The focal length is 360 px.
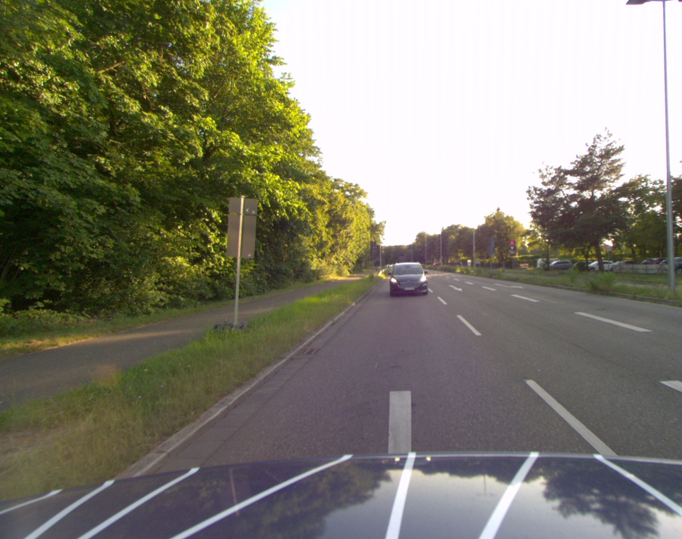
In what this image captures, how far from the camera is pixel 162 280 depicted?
42.9 feet

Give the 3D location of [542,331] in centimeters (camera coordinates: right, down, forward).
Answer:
(465, 144, 759)

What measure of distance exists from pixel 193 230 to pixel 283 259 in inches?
452

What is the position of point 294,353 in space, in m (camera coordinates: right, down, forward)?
(-0.81, 1.61, 7.19)

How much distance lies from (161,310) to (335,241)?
23782 millimetres

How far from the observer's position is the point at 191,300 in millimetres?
14579

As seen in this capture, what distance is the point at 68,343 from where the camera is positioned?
8.57 m

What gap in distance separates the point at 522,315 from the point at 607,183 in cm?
3901

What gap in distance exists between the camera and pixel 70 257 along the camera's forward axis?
1027 centimetres

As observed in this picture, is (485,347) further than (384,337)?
No

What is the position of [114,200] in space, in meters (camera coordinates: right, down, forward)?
(-5.69, -1.79, 10.82)

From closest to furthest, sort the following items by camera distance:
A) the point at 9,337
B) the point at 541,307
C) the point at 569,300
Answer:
the point at 9,337
the point at 541,307
the point at 569,300

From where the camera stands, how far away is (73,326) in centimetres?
1020

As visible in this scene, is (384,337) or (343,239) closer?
(384,337)

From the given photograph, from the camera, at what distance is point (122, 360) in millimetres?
7248

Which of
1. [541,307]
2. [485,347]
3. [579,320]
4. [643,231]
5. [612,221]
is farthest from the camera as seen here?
[643,231]

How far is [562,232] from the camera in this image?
3275 cm

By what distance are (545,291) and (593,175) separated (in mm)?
23235

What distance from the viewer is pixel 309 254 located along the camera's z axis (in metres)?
28.2

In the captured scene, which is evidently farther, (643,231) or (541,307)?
(643,231)

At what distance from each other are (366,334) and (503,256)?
72543mm

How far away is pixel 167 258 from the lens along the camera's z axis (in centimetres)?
1280

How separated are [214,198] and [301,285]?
14841 mm
